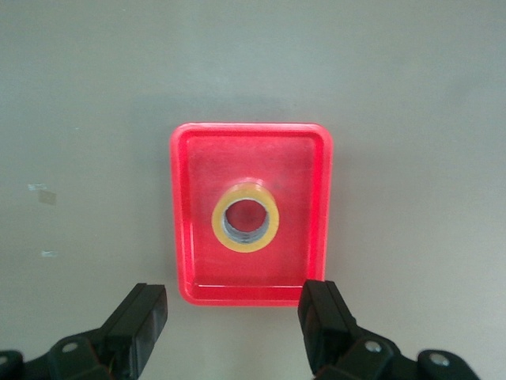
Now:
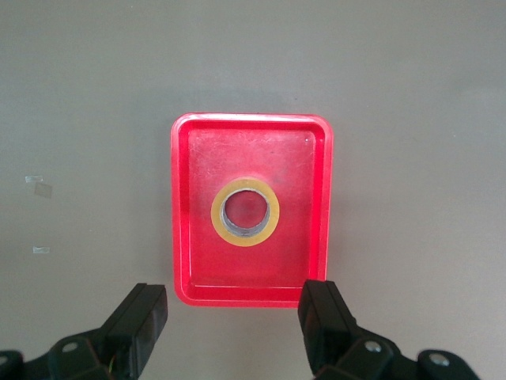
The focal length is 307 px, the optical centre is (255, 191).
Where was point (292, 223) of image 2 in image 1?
[291, 227]
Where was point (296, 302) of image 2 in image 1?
[296, 301]
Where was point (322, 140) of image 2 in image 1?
[321, 148]
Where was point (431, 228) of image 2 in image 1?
[428, 231]
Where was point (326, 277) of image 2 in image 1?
[325, 277]
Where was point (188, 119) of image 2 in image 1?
[187, 128]
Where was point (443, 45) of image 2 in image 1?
[448, 47]
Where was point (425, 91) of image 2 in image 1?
[428, 96]
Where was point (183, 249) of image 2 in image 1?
[186, 254]
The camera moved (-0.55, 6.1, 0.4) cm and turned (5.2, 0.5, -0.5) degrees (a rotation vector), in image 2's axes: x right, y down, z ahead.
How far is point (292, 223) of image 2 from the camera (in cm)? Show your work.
Same point in image 1: (291, 227)
Lens distortion: small
Corrected for the turn = (291, 227) rotated by (-5.2, -0.5, 0.5) degrees = (288, 256)
Parallax in y = 256 - 223 = 33 px
Pixels from centre = 256 - 191 = 65 px
Depth = (focal length · move down - pixels from centre · move ahead) / parallax = (307 · 6.1 - 65 · 0.4) / 33 = (1872.7 - 26) / 33 = 1846.7 / 33 = 56.0 cm
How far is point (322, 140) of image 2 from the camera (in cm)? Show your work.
Same point in image 1: (321, 148)
Lens distortion: small
Corrected for the turn = (321, 148) rotated by (-5.2, -0.5, 0.5) degrees = (318, 177)
Parallax in y = 177 - 140 = 37 px
Pixels from centre = 177 - 191 = -14 px
Depth = (focal length · move down - pixels from centre · move ahead) / parallax = (307 · 6.1 - (-14) · 0.4) / 37 = (1872.7 - (-5.6)) / 37 = 1878.3 / 37 = 50.8 cm
